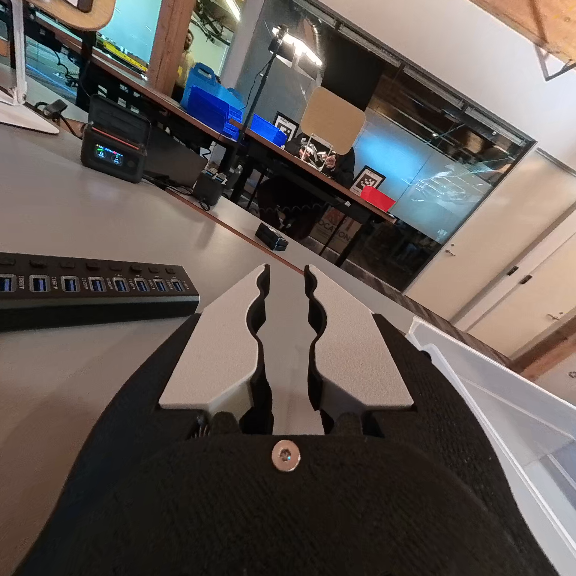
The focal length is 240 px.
Going straight from point (387, 1) to the hub seen at (93, 296) covers 428 cm.
Measured from the camera, the table seen at (93, 202) is 29 cm away.
From the camera's viewpoint, the closer of point (51, 264) and point (387, 1) is point (51, 264).
Comparing the hub seen at (93, 296) and point (468, 83), the smaller distance from the camera belongs to the hub seen at (93, 296).
Comparing point (508, 357) with point (255, 70), the nearer to the camera is point (255, 70).
